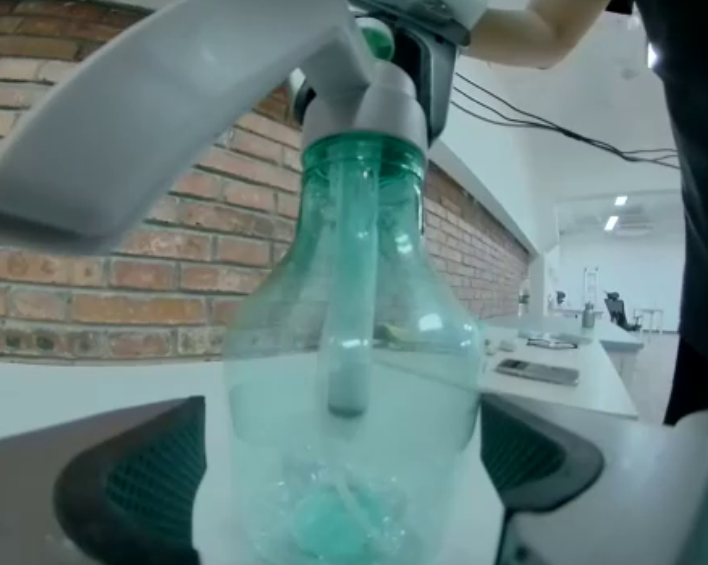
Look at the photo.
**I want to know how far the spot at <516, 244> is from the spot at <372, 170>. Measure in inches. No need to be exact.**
100

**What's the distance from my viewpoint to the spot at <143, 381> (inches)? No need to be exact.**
11

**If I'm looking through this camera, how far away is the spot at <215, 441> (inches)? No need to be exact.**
8

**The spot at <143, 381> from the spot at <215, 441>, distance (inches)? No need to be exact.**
8

